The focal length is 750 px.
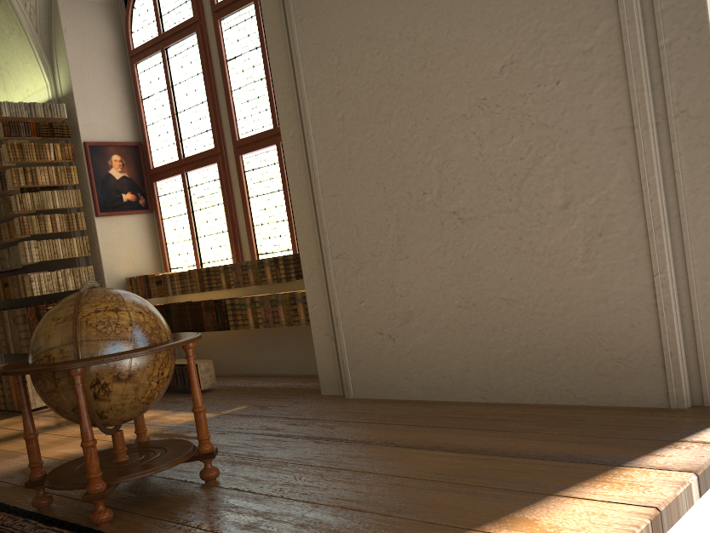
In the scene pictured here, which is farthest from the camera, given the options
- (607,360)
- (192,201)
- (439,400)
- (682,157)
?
(192,201)

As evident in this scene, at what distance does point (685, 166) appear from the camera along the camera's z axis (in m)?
4.91

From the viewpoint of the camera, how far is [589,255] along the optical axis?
17.5 feet

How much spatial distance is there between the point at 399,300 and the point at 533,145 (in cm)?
182

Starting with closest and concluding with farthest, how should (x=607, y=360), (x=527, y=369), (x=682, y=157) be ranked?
(x=682, y=157)
(x=607, y=360)
(x=527, y=369)

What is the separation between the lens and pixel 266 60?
8.69 m

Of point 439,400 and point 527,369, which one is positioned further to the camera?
point 439,400

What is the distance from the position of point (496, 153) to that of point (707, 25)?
5.42ft

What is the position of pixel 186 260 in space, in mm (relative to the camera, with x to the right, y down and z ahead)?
(-2293, -73, 10351)

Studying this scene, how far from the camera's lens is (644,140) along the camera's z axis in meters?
4.99

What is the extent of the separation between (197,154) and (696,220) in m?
6.58

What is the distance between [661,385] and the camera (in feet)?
16.7

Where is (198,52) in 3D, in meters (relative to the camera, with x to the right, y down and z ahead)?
(-1.96, -2.69, 9.62)

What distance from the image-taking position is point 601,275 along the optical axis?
530 centimetres

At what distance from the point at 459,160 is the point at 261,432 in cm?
274

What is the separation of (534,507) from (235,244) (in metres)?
6.50

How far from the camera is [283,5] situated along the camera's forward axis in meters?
7.23

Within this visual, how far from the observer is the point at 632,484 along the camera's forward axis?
12.3ft

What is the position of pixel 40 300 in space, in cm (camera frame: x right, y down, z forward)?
(-468, 50, 1130)

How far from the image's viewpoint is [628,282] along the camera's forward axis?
5.17 m

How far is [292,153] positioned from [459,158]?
2026 millimetres

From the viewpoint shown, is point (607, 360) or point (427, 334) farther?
point (427, 334)

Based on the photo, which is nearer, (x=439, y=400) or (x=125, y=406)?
(x=125, y=406)
